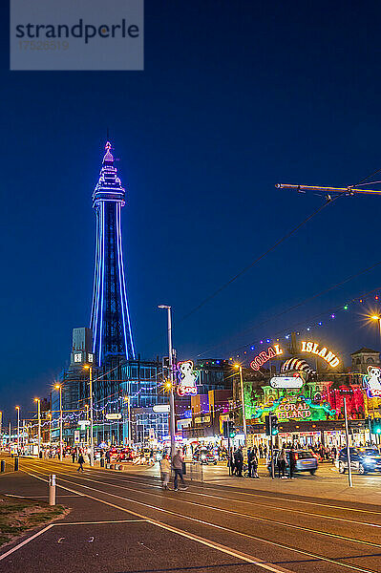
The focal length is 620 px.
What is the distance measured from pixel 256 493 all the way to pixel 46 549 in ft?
48.3

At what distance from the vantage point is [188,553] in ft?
37.9

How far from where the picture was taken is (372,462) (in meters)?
37.0

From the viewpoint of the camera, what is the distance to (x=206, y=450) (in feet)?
220

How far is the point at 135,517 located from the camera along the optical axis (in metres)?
17.6

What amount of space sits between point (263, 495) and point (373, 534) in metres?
11.7

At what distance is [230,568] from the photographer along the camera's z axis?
33.2 ft

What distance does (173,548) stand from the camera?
1210 cm

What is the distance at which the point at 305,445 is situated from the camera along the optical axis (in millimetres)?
69312

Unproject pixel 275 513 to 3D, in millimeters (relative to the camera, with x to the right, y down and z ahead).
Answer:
(2440, 6511, 17906)

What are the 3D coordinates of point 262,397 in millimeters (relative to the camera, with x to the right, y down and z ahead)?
(8928, 13868, 77750)

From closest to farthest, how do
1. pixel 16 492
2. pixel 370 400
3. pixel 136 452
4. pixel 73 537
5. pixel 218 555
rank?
pixel 218 555 → pixel 73 537 → pixel 16 492 → pixel 370 400 → pixel 136 452

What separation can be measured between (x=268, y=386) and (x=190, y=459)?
45.9ft

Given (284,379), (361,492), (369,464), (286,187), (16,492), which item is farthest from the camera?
(284,379)

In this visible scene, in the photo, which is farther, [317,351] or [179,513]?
[317,351]

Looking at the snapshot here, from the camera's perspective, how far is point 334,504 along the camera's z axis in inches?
786

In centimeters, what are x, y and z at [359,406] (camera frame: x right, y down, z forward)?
(1841, 1305, 6794)

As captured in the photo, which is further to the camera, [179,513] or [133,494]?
[133,494]

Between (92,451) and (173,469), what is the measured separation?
37.5 meters

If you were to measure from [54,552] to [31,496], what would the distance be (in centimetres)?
1652

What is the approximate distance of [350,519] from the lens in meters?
16.1

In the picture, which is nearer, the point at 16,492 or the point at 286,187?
the point at 286,187

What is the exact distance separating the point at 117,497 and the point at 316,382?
50.2m
